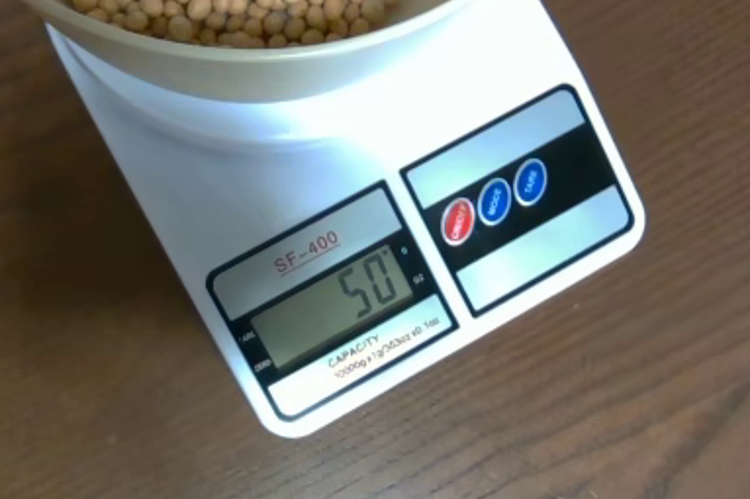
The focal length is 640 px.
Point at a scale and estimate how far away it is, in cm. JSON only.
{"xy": [378, 212], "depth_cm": 21.3}
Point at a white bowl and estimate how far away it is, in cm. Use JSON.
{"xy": [208, 71], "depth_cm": 13.6}
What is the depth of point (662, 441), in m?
0.226
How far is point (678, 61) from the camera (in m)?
0.235
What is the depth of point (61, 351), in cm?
21.3
